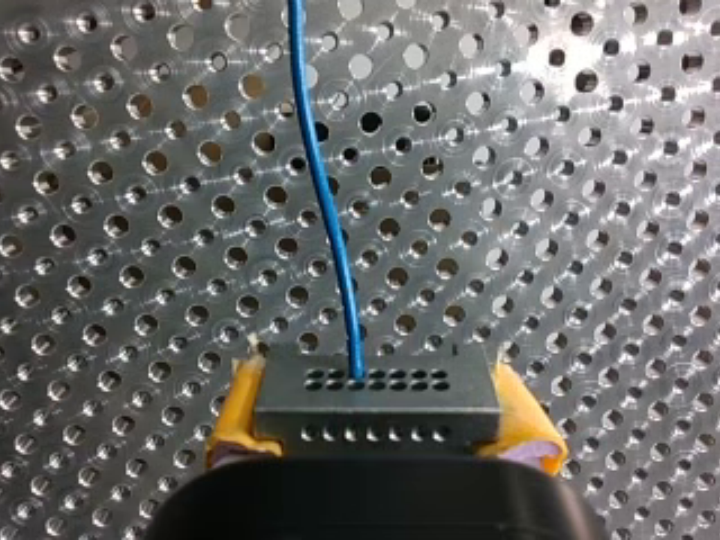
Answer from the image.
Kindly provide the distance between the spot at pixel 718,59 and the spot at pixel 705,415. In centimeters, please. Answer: Around 14.7 centimeters.
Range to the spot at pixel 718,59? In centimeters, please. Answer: Around 25.2 centimeters.
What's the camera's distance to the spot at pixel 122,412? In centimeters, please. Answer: Around 27.5 centimeters.
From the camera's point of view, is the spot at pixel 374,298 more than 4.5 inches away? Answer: Yes.
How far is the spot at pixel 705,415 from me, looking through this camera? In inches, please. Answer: Around 11.4 inches.
